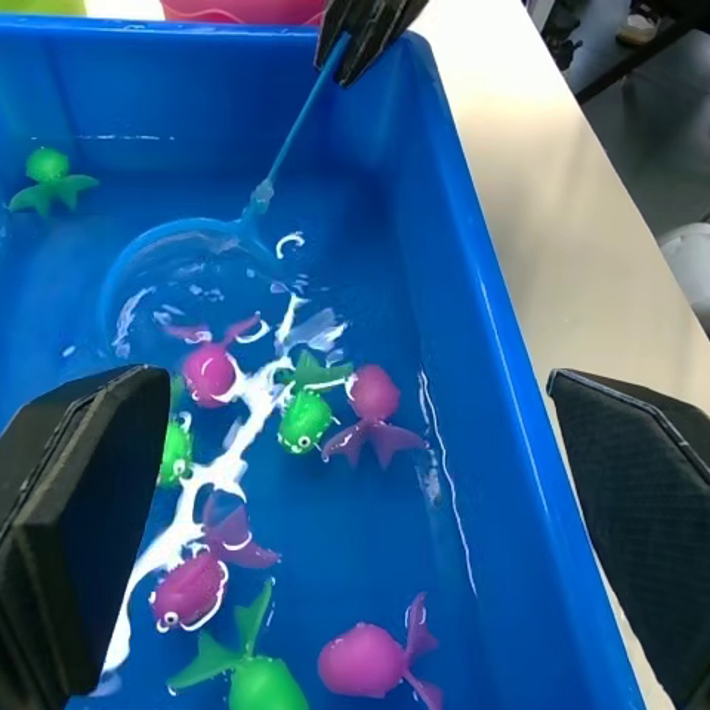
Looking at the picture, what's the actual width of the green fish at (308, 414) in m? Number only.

0.014

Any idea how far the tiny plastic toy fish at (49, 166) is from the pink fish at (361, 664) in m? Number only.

0.217

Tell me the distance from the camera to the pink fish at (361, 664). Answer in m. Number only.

0.152

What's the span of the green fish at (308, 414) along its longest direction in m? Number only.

0.021

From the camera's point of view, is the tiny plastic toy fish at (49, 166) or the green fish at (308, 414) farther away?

tiny plastic toy fish

